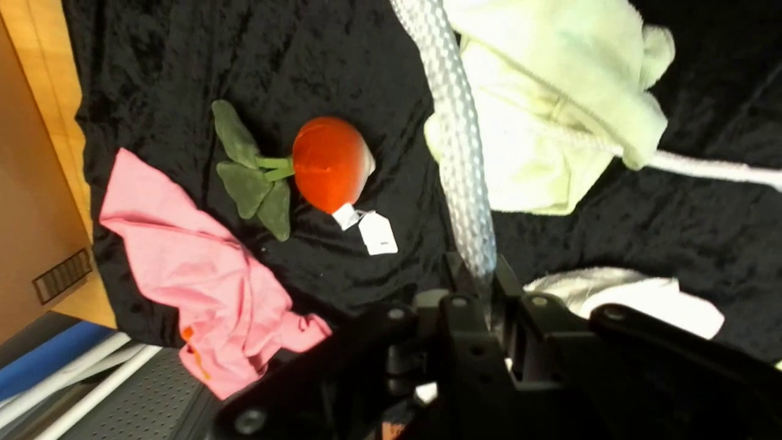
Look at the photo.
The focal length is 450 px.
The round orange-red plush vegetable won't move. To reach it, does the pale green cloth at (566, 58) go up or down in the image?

down

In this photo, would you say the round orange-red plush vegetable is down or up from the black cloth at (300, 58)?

down

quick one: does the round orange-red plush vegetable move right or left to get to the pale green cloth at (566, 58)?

right

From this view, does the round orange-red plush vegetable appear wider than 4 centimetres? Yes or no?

yes

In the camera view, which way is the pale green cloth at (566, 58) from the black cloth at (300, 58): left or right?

right

